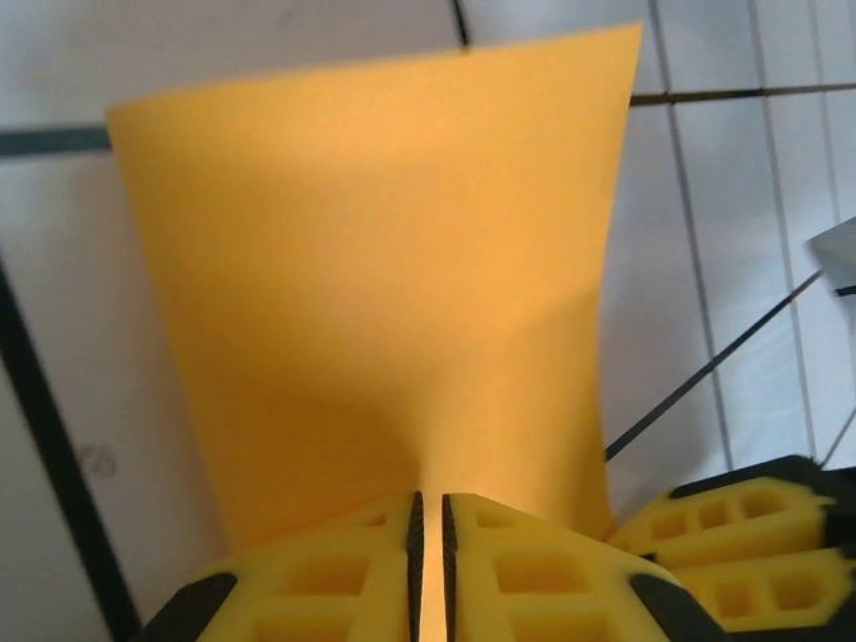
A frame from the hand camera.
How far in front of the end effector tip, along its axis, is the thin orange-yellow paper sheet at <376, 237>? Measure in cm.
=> 1.6 cm
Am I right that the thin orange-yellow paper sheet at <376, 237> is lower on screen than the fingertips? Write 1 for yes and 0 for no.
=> 0
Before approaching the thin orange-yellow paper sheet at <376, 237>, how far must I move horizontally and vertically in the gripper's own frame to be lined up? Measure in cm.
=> left by 1.0 cm; up by 4.6 cm
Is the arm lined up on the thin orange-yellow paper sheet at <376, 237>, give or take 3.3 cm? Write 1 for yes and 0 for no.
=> 0
